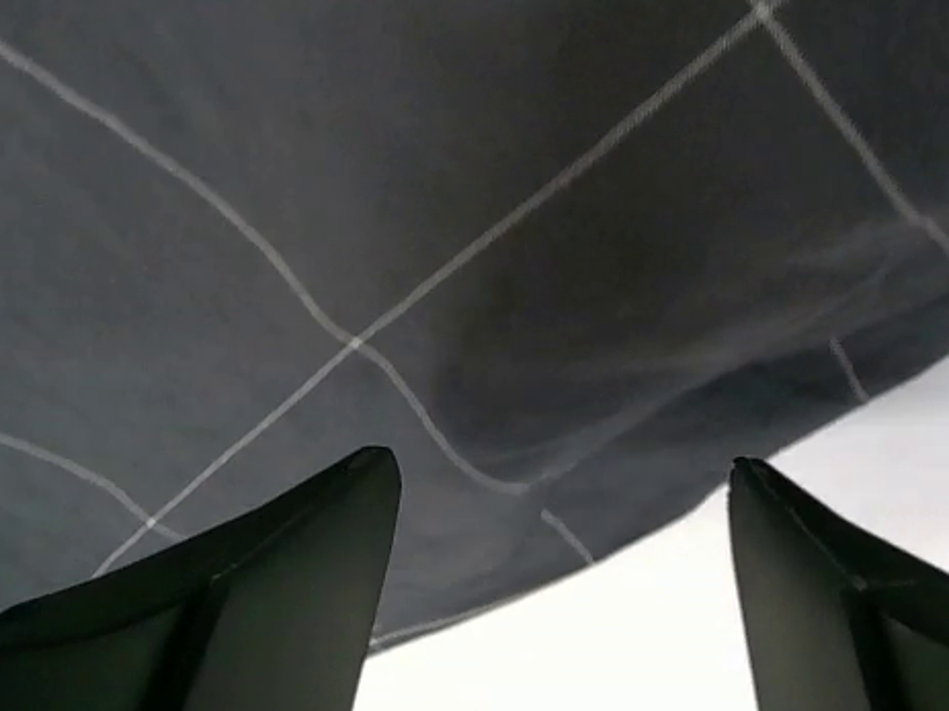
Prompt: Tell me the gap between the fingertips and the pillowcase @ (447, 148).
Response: ~0.062 m

